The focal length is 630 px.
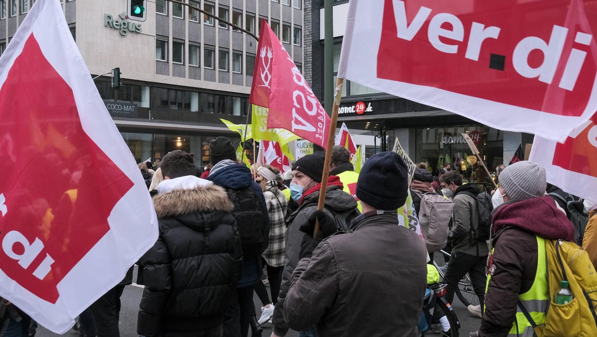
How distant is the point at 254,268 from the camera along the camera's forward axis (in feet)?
17.1

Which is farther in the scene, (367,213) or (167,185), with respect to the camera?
(167,185)

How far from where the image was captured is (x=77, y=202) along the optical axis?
2.63m

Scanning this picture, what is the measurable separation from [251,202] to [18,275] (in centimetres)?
254

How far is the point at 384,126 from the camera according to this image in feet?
71.0

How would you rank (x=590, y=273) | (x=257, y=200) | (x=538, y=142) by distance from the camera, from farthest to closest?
(x=257, y=200)
(x=538, y=142)
(x=590, y=273)

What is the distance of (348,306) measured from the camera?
2.64m

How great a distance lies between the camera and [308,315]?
2656 millimetres

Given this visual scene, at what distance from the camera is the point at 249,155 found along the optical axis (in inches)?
598

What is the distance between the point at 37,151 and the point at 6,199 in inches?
9.0

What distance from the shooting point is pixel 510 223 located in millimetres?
3059

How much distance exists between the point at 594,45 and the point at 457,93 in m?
0.64

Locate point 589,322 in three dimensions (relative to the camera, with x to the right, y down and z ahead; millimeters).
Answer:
(1403, 743, 2981)

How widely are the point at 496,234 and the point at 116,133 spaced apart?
74.8 inches

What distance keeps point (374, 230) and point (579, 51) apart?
3.98 ft

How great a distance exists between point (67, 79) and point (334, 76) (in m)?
14.7

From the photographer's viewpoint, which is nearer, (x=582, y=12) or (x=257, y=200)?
(x=582, y=12)

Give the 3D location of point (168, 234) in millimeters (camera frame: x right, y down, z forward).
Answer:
(-747, 379, 3643)

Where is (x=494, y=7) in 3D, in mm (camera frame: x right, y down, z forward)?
(888, -728, 2844)

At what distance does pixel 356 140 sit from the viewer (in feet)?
68.8

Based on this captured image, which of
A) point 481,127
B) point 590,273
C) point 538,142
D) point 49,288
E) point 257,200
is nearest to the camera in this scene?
point 49,288

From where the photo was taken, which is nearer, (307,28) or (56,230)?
(56,230)

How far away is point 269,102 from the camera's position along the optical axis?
686cm
